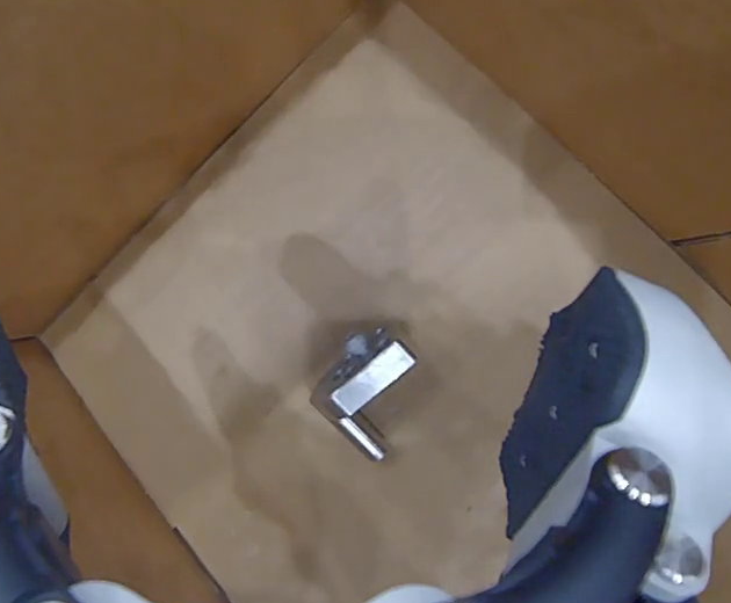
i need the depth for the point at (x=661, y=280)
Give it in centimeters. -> It's roughly 20.1 cm from the lens.
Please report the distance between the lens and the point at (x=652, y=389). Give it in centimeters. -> The depth is 8.4 cm.
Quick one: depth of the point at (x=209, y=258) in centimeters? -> 22.7 cm.
